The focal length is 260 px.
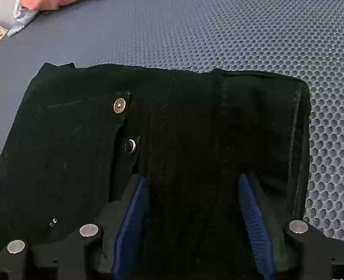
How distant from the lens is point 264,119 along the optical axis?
0.369ft

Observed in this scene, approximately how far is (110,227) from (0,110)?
0.373 meters

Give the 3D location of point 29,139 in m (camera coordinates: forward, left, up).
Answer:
(0.183, 0.114, -0.002)

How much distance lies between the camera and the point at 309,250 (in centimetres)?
6.4

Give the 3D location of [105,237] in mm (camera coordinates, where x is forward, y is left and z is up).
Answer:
(80, 22, -33)

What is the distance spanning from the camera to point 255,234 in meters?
0.085

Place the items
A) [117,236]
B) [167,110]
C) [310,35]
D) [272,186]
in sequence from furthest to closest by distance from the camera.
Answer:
1. [310,35]
2. [167,110]
3. [272,186]
4. [117,236]

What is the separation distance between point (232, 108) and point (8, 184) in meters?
0.180

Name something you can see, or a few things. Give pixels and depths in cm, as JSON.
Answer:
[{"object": "pants", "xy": [187, 123], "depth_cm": 12.4}]

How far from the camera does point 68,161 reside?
156 mm

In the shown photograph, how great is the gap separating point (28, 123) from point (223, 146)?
16.3 centimetres

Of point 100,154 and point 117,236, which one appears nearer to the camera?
point 117,236

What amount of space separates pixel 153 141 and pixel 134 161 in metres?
0.014

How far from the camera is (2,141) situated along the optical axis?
0.288 m

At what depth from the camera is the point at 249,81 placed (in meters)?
0.118

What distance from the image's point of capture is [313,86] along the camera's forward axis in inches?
6.11

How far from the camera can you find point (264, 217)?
82 mm
